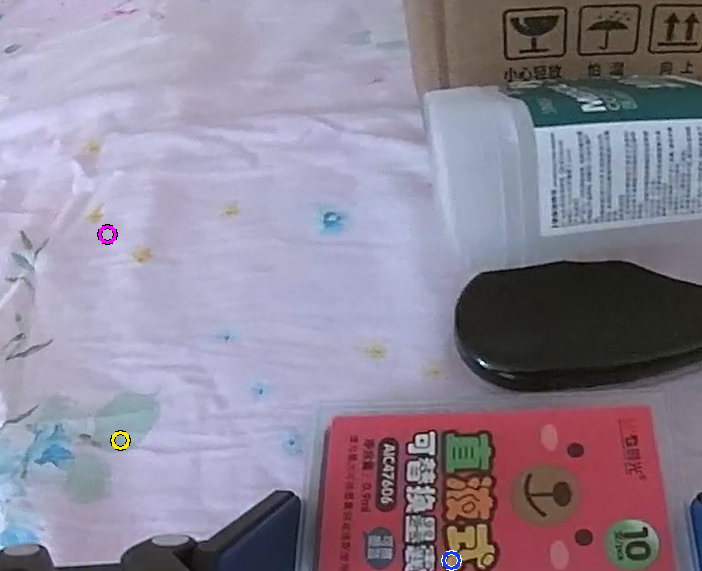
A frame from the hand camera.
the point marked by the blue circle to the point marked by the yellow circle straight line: 10 centimetres
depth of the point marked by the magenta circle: 23 centimetres
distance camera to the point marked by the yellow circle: 18 centimetres
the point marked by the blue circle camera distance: 13 centimetres
